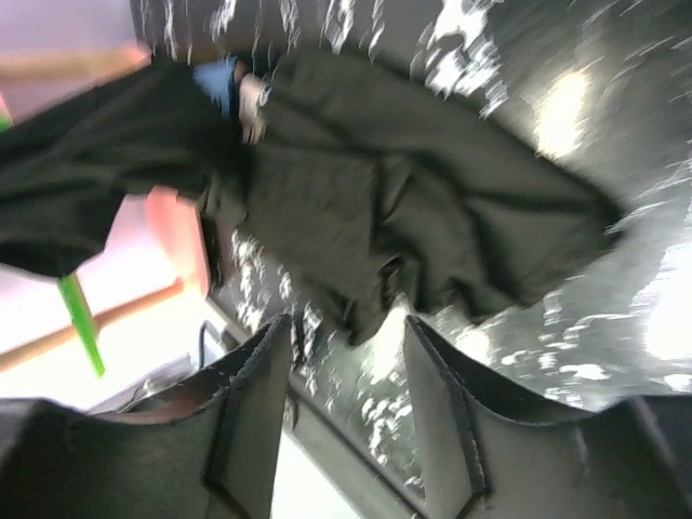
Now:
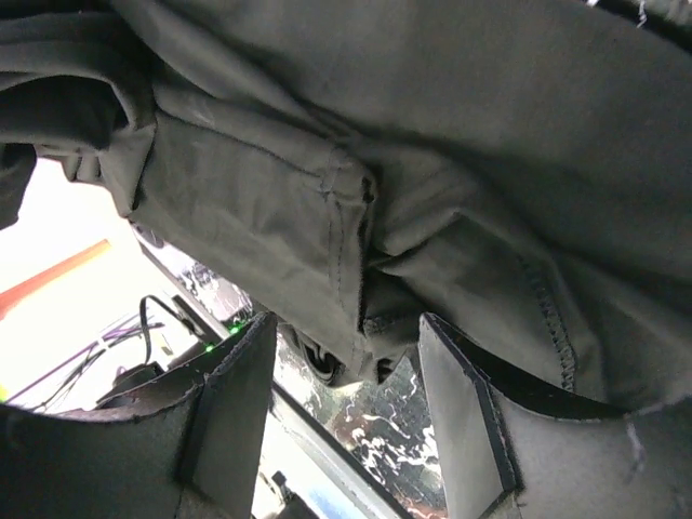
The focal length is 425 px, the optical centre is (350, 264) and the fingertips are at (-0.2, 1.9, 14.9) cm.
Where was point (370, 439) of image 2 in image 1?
[375, 407]
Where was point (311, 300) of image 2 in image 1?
[344, 256]
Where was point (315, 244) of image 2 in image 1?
[350, 210]
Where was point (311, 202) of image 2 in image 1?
[349, 188]
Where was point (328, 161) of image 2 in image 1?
[357, 165]
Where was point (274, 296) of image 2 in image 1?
[321, 263]
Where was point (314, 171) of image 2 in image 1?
[350, 172]
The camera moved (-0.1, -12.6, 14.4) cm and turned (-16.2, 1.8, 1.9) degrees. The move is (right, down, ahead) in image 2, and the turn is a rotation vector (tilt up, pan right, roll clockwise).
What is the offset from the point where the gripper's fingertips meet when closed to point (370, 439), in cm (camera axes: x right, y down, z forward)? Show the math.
Match in image 1: (375, 407)
Lens distortion: small
Corrected for the turn = (375, 407) rotated by (16.2, -1.8, -1.9) degrees = (363, 281)
Parallax in y = 281 − 439 = -158 px
Pixels from centre = 281 − 264 = 17 px
Depth = (focal length × move down − pixels from centre × move ahead) ÷ parallax = (425 × (-12.6) − 17 × 14.4) ÷ (-158) = (-5355 − 244.8) ÷ (-158) = -5599.8 ÷ (-158) = 35.4 cm
Right of the camera = (x − centre x) × depth ÷ focal length = (370 − 350) × 35.4 ÷ 425 = 1.7 cm
Down from the camera = (y − centre y) × depth ÷ focal length = (439 − 264) × 35.4 ÷ 425 = 14.6 cm
From the fingertips = (right, down, depth) − fingertips = (1.7, 14.6, 35.4) − (-0.2, 1.9, 14.9) = (1.9, 12.7, 20.5) cm
Between the fingers? no
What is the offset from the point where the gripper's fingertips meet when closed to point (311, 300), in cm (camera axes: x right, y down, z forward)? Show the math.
Match in image 1: (344, 256)
Lens distortion: small
Corrected for the turn = (344, 256) rotated by (16.2, -1.8, -1.9) degrees = (328, 132)
Parallax in y = 132 − 300 = -168 px
Pixels from centre = 132 − 264 = -132 px
Depth = (focal length × move down − pixels from centre × move ahead) ÷ parallax = (425 × (-12.6) − (-132) × 14.4) ÷ (-168) = (-5355 − (-1900.8)) ÷ (-168) = -3454.2 ÷ (-168) = 20.6 cm
Right of the camera = (x − centre x) × depth ÷ focal length = (311 − 350) × 20.6 ÷ 425 = -1.9 cm
Down from the camera = (y − centre y) × depth ÷ focal length = (300 − 264) × 20.6 ÷ 425 = 1.7 cm
From the fingertips = (right, down, depth) − fingertips = (-1.9, 1.7, 20.6) − (-0.2, 1.9, 14.9) = (-1.7, -0.2, 5.7) cm
Between the fingers? no
